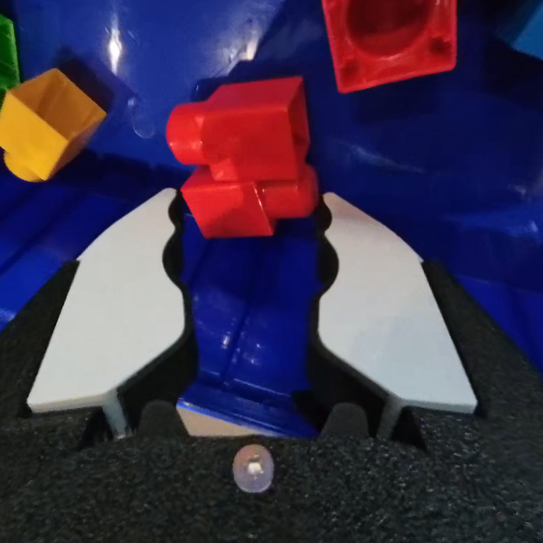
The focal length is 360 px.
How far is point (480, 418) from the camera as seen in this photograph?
64 millimetres

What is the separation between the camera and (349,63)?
0.323 feet

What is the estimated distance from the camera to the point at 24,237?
0.193m

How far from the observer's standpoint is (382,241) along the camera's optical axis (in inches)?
3.90

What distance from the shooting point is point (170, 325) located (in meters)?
0.075

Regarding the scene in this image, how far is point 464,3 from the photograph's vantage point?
11.2 centimetres

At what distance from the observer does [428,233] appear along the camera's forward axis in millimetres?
186

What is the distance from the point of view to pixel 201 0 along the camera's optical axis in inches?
4.94

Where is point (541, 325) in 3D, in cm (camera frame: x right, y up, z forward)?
(12.7, -2.3, 18.1)

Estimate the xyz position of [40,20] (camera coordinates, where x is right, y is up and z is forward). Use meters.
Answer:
(-0.107, 0.117, 0.145)

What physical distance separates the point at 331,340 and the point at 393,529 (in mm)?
31

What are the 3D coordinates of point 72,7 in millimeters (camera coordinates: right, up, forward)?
(-88, 116, 137)

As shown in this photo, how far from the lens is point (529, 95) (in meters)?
0.129
